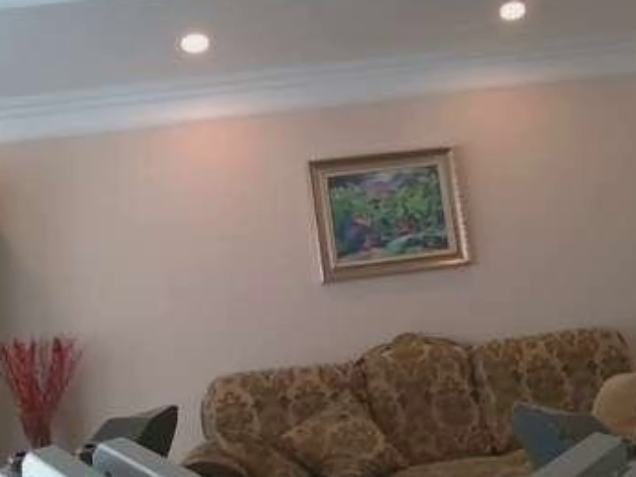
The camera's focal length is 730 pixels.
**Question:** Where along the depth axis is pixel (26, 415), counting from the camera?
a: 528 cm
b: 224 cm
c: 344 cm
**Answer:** c

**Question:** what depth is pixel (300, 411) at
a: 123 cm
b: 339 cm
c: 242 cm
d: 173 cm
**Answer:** b

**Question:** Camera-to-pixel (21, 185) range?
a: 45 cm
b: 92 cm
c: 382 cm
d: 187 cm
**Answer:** c

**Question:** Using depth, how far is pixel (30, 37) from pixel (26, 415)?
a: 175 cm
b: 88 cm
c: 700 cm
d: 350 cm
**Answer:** a

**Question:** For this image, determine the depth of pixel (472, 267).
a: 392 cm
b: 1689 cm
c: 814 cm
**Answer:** a

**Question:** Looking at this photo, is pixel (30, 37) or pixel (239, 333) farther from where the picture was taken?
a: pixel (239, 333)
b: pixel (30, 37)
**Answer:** a

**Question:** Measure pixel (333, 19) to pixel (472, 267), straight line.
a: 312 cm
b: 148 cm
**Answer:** b

